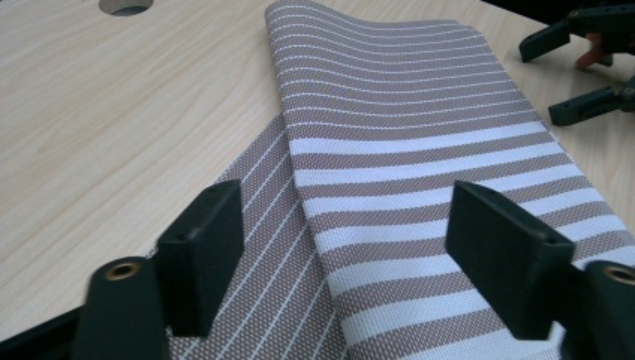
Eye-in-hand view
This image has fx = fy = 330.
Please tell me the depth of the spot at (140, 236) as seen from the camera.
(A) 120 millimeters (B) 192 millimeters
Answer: (B) 192 millimeters
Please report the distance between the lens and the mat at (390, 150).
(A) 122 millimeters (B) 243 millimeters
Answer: (B) 243 millimeters
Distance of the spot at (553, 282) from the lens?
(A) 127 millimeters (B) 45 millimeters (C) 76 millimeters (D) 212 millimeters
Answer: (C) 76 millimeters
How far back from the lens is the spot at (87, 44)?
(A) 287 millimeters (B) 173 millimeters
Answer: (A) 287 millimeters
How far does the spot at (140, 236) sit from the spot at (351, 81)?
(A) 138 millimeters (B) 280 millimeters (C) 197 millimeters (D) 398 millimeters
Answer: (C) 197 millimeters
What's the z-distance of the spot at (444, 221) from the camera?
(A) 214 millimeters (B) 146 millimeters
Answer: (A) 214 millimeters
